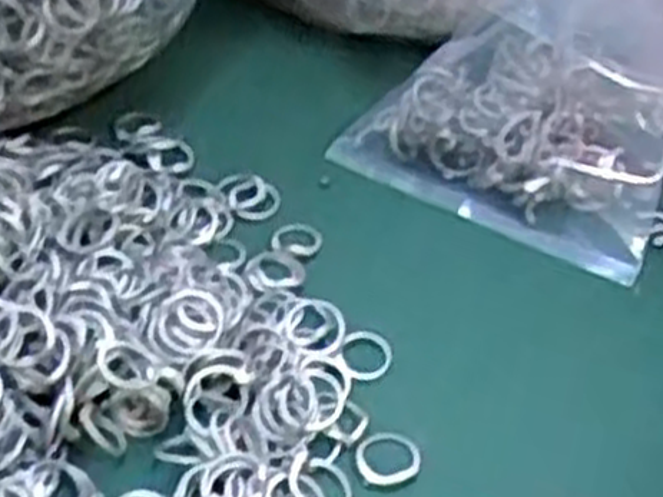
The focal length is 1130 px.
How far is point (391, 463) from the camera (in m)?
0.38
